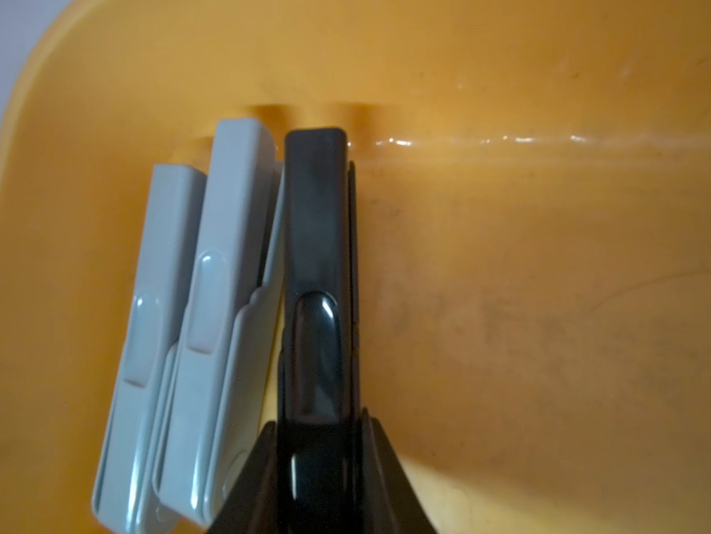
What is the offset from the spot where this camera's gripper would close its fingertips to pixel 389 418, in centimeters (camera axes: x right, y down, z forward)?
(2.2, 0.6, 2.8)

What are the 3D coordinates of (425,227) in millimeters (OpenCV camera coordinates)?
(28, -15, 129)

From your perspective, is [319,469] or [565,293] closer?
[319,469]

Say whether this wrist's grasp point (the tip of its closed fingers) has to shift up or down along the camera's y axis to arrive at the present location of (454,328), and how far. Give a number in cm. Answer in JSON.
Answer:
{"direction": "up", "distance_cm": 2.8}

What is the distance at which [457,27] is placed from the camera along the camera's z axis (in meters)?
0.089

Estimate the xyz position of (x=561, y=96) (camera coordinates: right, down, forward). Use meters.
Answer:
(0.069, -0.054, 0.108)

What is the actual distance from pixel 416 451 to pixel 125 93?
174mm

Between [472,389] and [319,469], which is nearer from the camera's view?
[319,469]

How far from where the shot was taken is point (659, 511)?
10.6 cm

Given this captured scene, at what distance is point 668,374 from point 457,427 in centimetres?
6.9

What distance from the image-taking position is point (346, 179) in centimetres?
10.3

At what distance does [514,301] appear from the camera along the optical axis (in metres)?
0.120

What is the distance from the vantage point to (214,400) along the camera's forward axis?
0.103m

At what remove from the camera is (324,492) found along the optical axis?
7.6 cm

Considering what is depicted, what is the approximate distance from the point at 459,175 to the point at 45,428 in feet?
0.619

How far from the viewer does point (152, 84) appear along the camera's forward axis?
0.112m

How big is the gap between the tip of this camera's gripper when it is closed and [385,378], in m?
0.037

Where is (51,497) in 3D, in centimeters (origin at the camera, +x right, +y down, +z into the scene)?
(-12.0, 8.5, 10.6)

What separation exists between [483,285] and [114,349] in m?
0.160

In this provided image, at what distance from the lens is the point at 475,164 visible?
128 mm

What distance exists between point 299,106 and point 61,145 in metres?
0.091

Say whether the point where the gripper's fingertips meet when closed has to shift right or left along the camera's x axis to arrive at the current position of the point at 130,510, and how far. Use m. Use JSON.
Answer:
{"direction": "left", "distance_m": 0.076}

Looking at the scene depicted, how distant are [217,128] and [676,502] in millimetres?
197

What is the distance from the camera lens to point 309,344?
8.6cm
